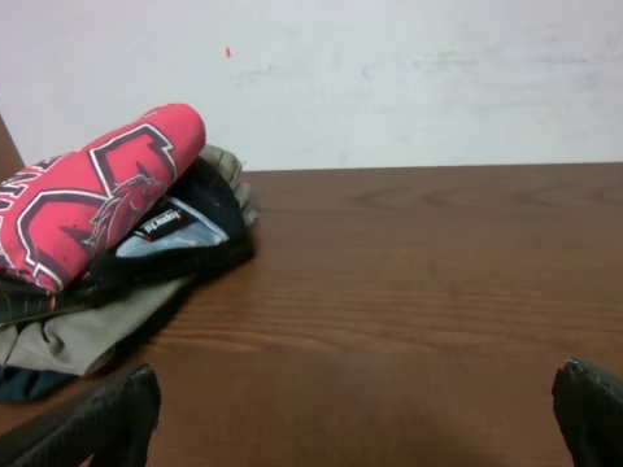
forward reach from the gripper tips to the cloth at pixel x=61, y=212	7.5 inches
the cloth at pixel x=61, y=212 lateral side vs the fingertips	left
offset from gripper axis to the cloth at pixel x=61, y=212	left: 7.9 inches / down: 1.6 inches
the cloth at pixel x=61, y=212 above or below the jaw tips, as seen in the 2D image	above
